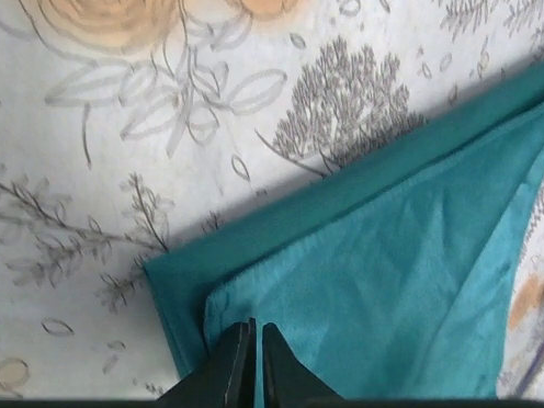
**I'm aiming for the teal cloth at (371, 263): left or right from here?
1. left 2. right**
2

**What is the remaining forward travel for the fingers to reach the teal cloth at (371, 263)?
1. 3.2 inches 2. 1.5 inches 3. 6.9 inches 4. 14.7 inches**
2

